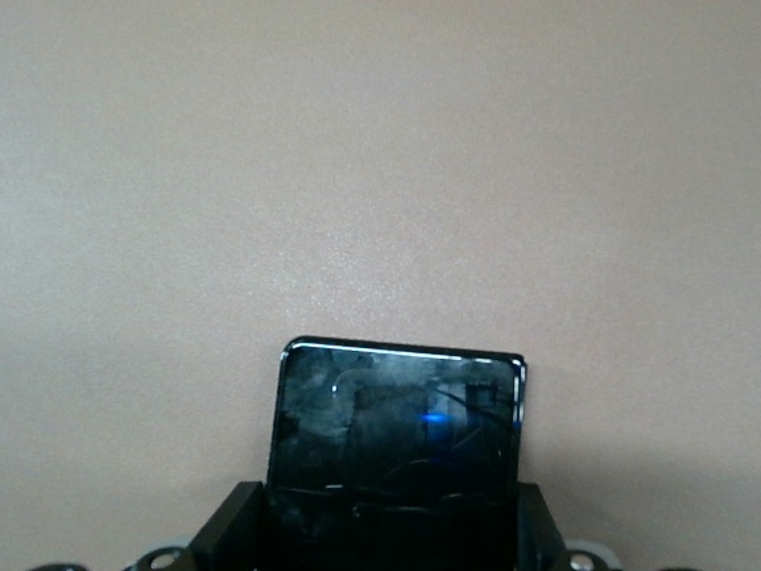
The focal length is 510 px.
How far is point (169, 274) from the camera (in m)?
0.168
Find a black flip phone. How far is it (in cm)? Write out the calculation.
Location: (391, 488)
Edges: (267, 483), (514, 504)
Size in the image = √((514 − 267)² + (504 − 483)²) = 248 px
Actual size ≈ 6.9 cm
Depth = focal length × actual size / size in the image = 510 × 6.9 / 248 = 14.2 cm
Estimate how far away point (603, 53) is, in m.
0.169
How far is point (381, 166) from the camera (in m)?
0.168
